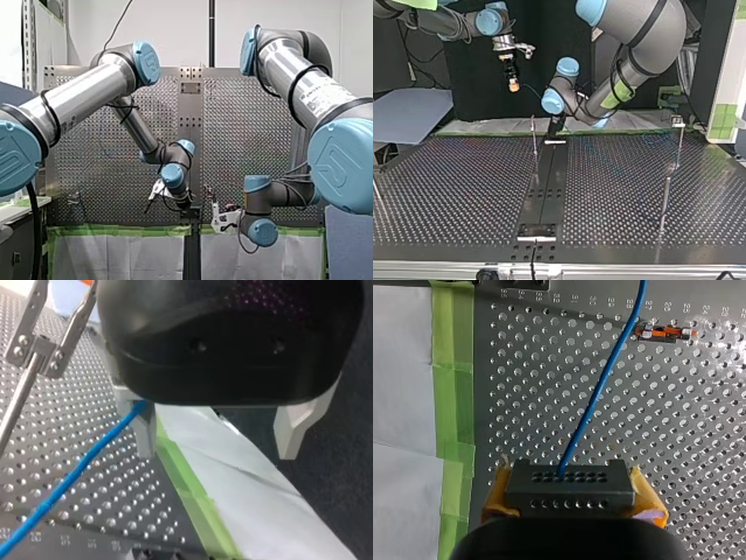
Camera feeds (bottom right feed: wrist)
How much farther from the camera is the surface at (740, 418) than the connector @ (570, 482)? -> 280 millimeters
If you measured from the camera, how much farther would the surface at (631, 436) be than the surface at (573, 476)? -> 300 millimeters
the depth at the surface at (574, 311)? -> 392 millimeters
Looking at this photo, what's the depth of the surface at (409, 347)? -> 430 millimeters
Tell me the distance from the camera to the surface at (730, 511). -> 429 millimeters
